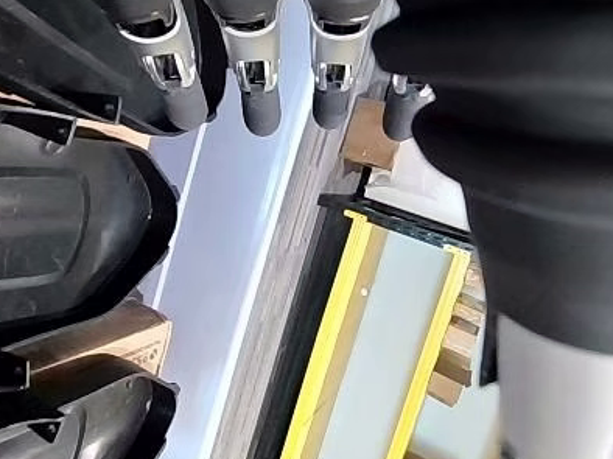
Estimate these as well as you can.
| point (203, 291) camera range | 0.44 meters. |
| point (38, 344) camera range | 0.33 meters. |
| point (500, 282) camera range | 0.07 meters. |
